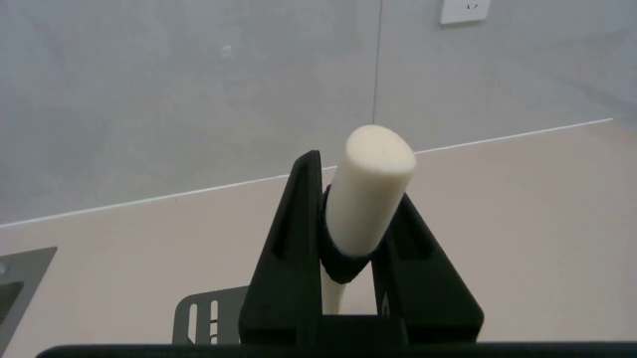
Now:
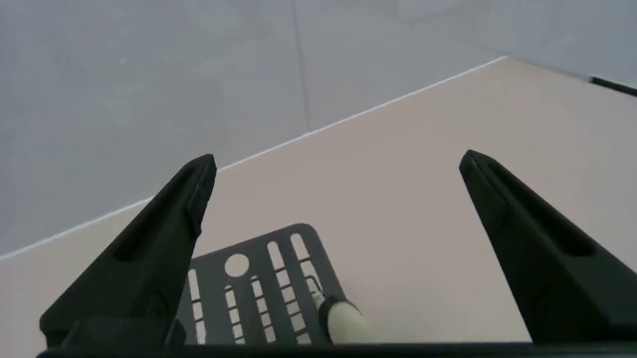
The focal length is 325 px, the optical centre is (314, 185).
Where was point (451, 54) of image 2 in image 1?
[552, 103]
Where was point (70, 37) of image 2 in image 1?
[184, 37]
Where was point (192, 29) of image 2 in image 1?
[286, 43]
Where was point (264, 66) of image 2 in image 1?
[345, 85]
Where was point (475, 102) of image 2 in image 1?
[565, 163]
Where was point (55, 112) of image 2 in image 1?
[159, 96]
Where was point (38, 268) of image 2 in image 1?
[119, 218]
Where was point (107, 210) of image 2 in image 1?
[181, 183]
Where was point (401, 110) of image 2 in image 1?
[477, 152]
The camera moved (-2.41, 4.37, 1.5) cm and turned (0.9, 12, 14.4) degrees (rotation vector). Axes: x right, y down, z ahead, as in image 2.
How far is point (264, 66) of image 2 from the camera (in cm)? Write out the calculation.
Same point in image 1: (345, 85)
Lens distortion: small
Corrected for the turn = (345, 85) rotated by (-0.9, -12, -14.4) degrees = (252, 94)
Shift in y = 94 - 66 = 28 px
Pixels from centre = 94 - 185 = -91 px
Depth = (focal length * move down - pixels from centre * move ahead) / shift = (325 * 4.37 - (-91) * 1.5) / 28 = (1420.25 - (-136.5)) / 28 = 1556.75 / 28 = 55.6 cm
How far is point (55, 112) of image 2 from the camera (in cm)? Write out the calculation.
Same point in image 1: (159, 96)
Lens distortion: small
Corrected for the turn = (159, 96) rotated by (-0.9, -12, -14.4) degrees = (46, 145)
Shift in y = 145 - 112 = 33 px
Pixels from centre = 145 - 185 = -40 px
Depth = (focal length * move down - pixels from centre * move ahead) / shift = (325 * 4.37 - (-40) * 1.5) / 33 = (1420.25 - (-60)) / 33 = 1480.25 / 33 = 44.9 cm
